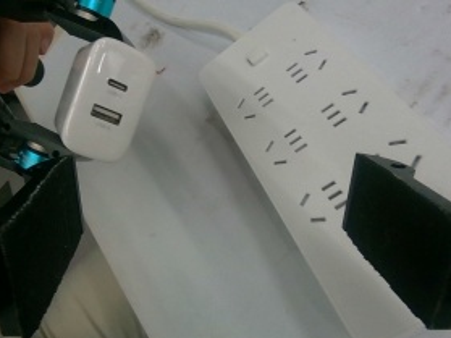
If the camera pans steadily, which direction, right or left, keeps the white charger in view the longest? left
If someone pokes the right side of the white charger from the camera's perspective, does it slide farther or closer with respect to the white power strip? farther
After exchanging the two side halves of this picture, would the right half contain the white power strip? no
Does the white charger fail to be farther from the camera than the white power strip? yes
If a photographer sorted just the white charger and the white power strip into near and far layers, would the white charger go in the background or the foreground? the foreground
